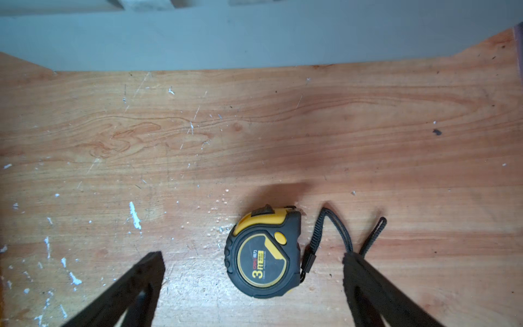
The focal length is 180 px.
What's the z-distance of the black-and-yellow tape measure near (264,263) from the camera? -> The black-and-yellow tape measure near (264,263) sits about 0.143m away.
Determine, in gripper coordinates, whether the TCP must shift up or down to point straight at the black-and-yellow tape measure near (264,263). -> In the tool frame, pointing straight at the black-and-yellow tape measure near (264,263) requires the gripper to move down.
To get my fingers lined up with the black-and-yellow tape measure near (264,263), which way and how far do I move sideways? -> Roughly 0.006m right for the black-and-yellow tape measure near (264,263).
